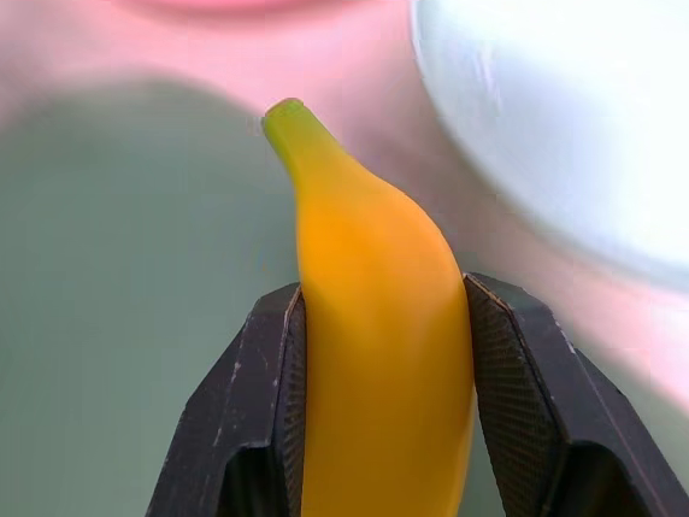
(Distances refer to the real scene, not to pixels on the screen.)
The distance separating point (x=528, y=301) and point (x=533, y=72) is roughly 122 mm.
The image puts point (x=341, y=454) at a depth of 82 mm.
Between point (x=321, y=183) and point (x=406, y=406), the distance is 45 mm.
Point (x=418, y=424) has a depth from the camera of 82 mm.
